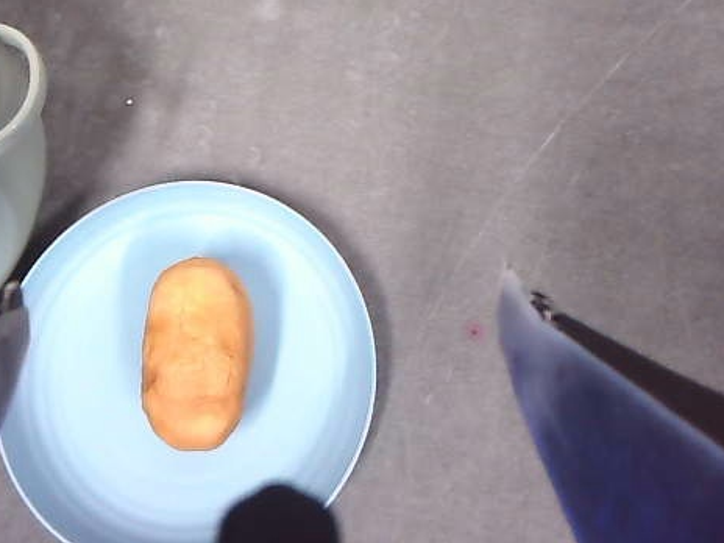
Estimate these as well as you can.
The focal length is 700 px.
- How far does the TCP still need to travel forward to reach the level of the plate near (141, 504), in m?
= 0.159
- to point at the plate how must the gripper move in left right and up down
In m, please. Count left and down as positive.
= [+0.064, +0.219]
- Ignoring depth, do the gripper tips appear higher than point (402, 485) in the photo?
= yes
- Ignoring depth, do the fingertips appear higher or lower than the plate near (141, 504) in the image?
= higher
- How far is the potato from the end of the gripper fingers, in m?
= 0.215
